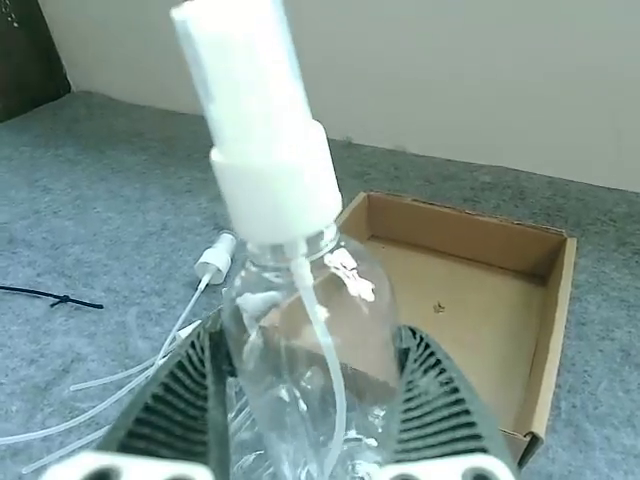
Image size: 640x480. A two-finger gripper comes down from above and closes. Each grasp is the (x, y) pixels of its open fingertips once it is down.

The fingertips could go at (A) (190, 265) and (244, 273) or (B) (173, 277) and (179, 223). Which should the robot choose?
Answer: A

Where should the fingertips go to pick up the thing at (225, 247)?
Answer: [[171, 283], [261, 254]]

